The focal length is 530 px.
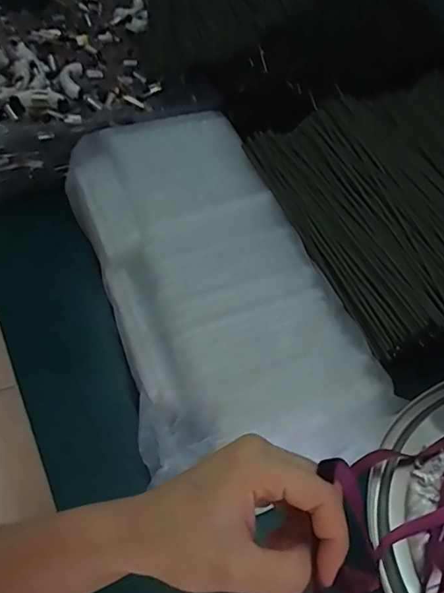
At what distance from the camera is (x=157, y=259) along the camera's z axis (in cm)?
52.2

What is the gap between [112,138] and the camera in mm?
620

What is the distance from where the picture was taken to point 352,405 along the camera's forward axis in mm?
438

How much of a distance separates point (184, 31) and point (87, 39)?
0.129 metres

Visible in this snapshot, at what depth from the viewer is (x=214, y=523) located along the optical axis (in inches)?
9.02

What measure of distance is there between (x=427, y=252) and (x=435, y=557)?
0.932ft

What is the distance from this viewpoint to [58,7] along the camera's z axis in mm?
741

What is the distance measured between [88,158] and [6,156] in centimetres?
9.7

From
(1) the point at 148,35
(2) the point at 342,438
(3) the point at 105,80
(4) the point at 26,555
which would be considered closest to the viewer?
(4) the point at 26,555

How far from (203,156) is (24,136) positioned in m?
0.194

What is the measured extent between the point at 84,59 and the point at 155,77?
0.296 feet

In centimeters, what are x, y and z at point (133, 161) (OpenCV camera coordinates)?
(-9.5, -14.4, 60.0)

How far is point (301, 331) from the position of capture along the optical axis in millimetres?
475

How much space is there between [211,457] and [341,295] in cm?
27.9

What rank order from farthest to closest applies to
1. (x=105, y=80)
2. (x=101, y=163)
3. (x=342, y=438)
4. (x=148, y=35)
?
(x=148, y=35) → (x=105, y=80) → (x=101, y=163) → (x=342, y=438)

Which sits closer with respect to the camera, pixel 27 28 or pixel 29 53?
pixel 29 53

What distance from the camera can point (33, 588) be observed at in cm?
27.7

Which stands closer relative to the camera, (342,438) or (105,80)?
(342,438)

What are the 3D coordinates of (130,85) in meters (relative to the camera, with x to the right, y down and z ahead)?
(-0.107, -0.248, 0.671)

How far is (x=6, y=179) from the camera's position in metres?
0.648

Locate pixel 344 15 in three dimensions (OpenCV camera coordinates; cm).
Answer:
(15.7, -35.0, 70.5)

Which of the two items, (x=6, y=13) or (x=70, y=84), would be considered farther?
(x=6, y=13)

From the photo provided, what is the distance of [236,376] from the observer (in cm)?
45.5
